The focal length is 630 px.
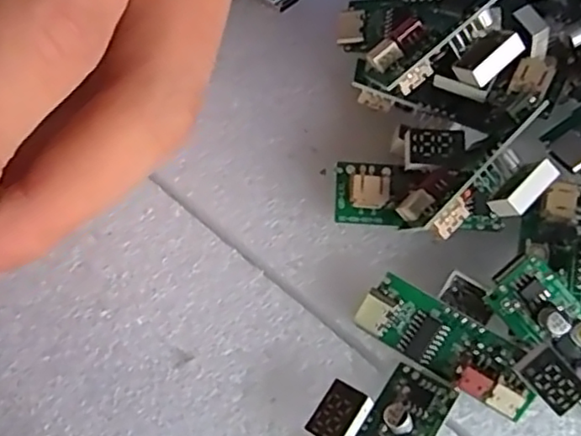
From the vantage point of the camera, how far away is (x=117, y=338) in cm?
13.4

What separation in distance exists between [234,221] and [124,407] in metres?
0.05

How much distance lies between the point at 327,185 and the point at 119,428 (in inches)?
2.80

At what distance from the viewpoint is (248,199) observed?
0.15 meters

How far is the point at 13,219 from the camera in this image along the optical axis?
105 millimetres

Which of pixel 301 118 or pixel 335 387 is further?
pixel 301 118

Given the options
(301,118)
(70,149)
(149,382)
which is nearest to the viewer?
(70,149)

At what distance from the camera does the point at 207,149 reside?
152mm

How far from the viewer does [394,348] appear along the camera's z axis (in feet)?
0.44

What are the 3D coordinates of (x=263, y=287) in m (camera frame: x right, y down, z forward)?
(-0.006, 0.016, 0.140)

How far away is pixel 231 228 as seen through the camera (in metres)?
0.14

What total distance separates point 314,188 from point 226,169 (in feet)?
0.07

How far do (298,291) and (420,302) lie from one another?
27 mm

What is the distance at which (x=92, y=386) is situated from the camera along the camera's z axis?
0.13 metres

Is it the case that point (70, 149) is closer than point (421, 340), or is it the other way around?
point (70, 149)

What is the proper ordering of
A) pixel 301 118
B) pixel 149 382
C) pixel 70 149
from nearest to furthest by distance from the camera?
1. pixel 70 149
2. pixel 149 382
3. pixel 301 118

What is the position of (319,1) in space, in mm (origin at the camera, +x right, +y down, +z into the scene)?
(7, -57, 171)

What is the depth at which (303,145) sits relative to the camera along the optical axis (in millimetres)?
155

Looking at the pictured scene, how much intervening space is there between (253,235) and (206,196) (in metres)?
0.01

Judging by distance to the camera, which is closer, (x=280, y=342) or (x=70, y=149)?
(x=70, y=149)

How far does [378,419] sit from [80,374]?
0.06m

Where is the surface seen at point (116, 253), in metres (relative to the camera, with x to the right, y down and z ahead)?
(-0.039, 0.008, 0.140)

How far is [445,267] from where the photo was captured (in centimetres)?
14.7
